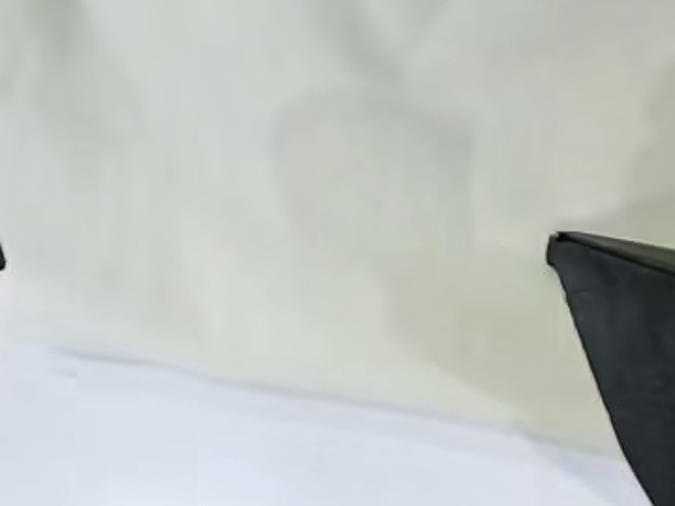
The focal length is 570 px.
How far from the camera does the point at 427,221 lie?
12.7 cm

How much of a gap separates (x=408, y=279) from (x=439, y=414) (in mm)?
31

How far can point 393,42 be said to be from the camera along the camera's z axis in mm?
133

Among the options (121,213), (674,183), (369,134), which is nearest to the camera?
(674,183)

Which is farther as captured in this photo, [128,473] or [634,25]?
[128,473]

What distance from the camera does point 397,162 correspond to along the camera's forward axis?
13.2 cm

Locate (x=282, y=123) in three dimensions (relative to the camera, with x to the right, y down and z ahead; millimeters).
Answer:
(-15, -36, 155)

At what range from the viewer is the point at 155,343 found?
0.20m

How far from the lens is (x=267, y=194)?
0.16 metres

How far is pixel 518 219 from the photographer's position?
0.11 m

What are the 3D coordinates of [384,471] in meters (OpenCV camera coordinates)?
(0.011, 0.053, 0.139)

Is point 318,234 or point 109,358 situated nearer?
point 318,234

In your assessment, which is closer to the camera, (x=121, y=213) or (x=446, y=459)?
(x=446, y=459)

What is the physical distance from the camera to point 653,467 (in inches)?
2.94

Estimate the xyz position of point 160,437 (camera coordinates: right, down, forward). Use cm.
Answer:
(-6.2, 6.5, 19.9)

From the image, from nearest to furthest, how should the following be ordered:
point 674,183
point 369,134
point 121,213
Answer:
1. point 674,183
2. point 369,134
3. point 121,213

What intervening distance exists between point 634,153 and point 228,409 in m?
0.13

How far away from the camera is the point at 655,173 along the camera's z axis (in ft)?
0.33

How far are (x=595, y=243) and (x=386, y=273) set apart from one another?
0.05 meters

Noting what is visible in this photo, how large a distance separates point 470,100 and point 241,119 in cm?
7.2

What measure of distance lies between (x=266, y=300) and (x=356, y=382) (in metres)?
0.04

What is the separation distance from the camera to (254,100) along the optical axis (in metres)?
0.16
